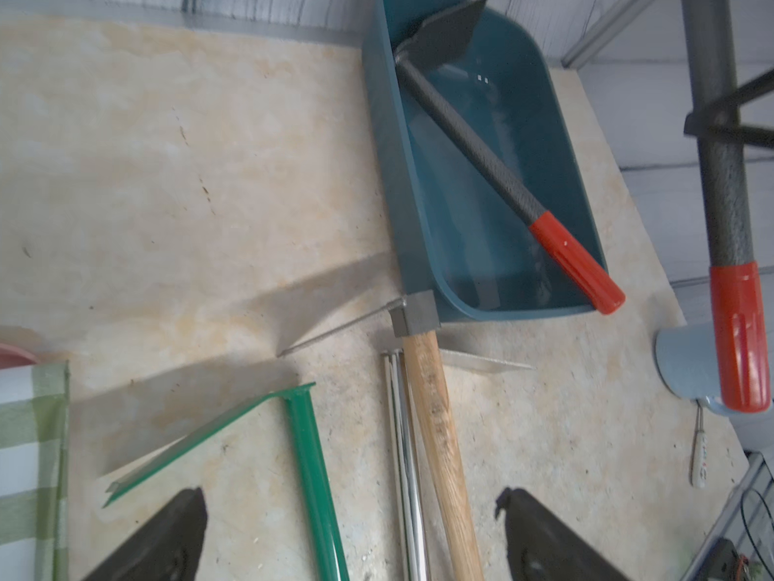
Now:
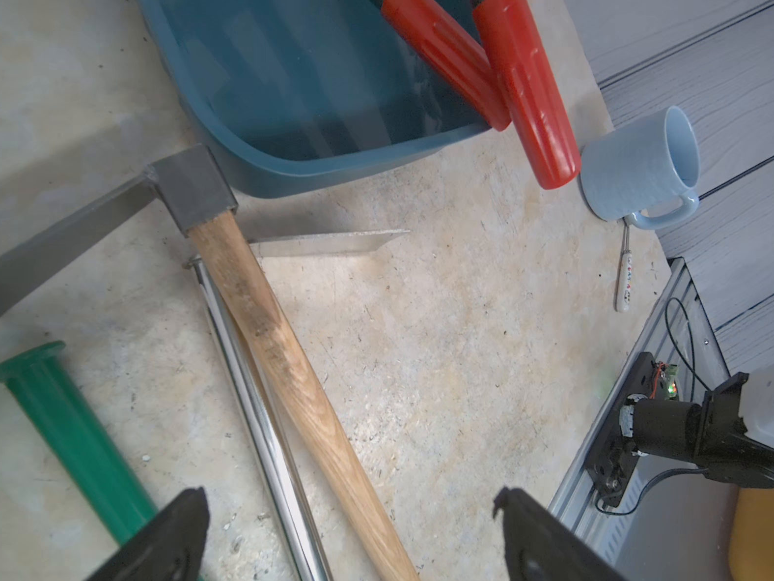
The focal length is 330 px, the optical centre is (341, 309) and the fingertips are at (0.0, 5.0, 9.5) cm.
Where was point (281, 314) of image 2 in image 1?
[448, 403]
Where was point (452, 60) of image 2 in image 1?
[574, 266]
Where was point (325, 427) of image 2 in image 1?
[460, 496]
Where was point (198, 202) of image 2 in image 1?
[422, 321]
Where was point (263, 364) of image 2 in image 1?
[430, 434]
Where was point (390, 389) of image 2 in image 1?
[491, 489]
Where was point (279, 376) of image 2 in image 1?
[439, 446]
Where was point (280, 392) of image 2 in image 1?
[435, 458]
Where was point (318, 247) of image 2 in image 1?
[455, 361]
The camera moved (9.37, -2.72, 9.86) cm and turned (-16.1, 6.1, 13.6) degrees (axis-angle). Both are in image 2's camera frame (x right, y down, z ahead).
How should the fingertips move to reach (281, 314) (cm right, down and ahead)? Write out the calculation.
In image 1: (448, 403)
Lens distortion: small
Corrected for the turn = (448, 403) rotated by (16.1, -6.1, -13.6) degrees = (415, 285)
Disparity in x = 415 - 281 = 134 px
Pixels from centre = 415 - 341 = 74 px
Depth = (focal length * move right - pixels from centre * move ahead) / disparity = (330 * 9.37 - 74 * 9.86) / 134 = (3092.1 - 729.64) / 134 = 2362.46 / 134 = 17.6 cm
Right of the camera = (x - centre x) * depth / focal length = (281 - 341) * 17.6 / 330 = -3.2 cm
Down from the camera = (y - centre y) * depth / focal length = (314 - 309) * 17.6 / 330 = 0.3 cm
From the fingertips = (right, down, depth) - fingertips = (-3.2, 0.3, 17.6) - (0.0, 5.0, 9.5) = (-3.2, -4.7, 8.1) cm
If I closed now, would that point be between the fingertips? no
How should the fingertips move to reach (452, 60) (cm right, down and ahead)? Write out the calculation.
In image 1: (574, 266)
Lens distortion: small
Corrected for the turn = (574, 266) rotated by (16.1, -6.1, -13.6) degrees = (517, 119)
Disparity in x = 517 - 452 = 65 px
Pixels from centre = 517 - 341 = 176 px
Depth = (focal length * move right - pixels from centre * move ahead) / disparity = (330 * 9.37 - 176 * 9.86) / 65 = (3092.1 - 1735.36) / 65 = 1356.74 / 65 = 20.9 cm
Right of the camera ≈ 7.0 cm
Down from the camera ≈ -14.8 cm
From the fingertips = (right, down, depth) - fingertips = (7.0, -14.8, 20.9) - (0.0, 5.0, 9.5) = (7.0, -19.8, 11.4) cm
If I closed now, would that point be between the fingertips? no
